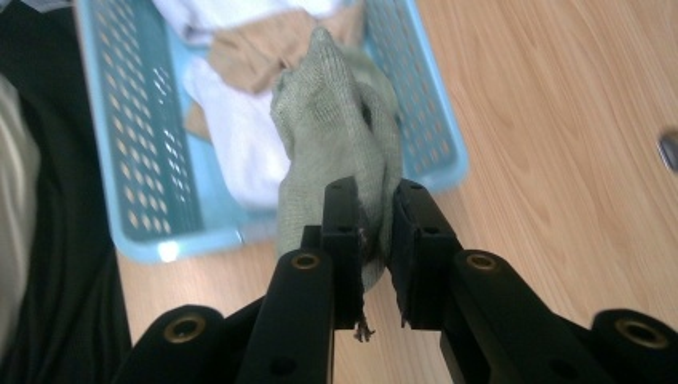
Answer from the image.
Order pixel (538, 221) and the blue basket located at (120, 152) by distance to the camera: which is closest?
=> the blue basket located at (120, 152)
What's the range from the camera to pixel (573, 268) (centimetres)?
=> 30.2 cm
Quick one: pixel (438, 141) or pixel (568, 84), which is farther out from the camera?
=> pixel (568, 84)
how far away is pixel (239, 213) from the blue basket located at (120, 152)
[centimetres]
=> 9.5 cm
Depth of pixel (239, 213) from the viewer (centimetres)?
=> 27.3 cm
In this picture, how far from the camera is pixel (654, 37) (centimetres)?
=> 36.9 cm
